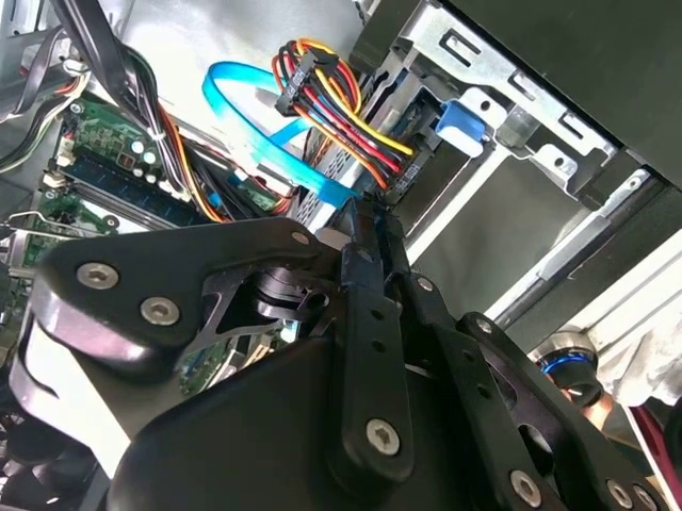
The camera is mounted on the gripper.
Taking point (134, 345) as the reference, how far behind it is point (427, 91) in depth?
around 0.086 m
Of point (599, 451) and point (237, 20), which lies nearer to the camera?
point (599, 451)
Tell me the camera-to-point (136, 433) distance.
around 0.057 m
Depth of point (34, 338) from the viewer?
around 0.068 m
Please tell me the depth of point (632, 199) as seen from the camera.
around 0.145 m
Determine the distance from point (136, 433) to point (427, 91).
around 0.137 m
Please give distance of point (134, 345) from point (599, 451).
around 0.092 m
